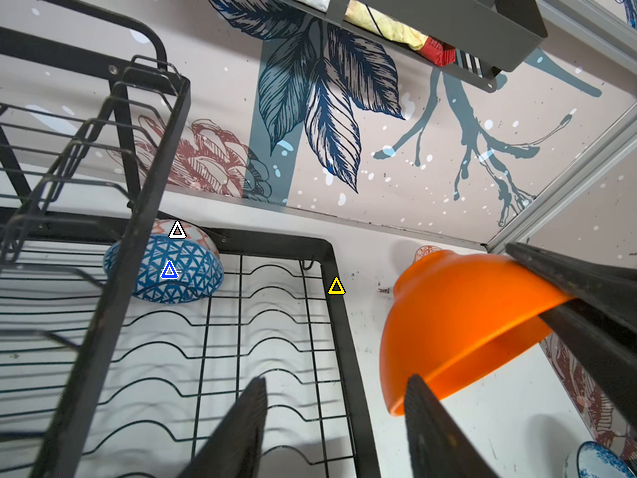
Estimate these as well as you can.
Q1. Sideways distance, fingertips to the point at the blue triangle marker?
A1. Left: 17.1 centimetres

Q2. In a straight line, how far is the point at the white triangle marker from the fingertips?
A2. 25.4 centimetres

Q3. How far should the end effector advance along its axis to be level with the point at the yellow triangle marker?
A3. 24.6 centimetres

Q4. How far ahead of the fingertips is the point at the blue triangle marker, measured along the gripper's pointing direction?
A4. 17.8 centimetres

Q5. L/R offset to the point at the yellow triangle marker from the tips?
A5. Right: 0.7 centimetres

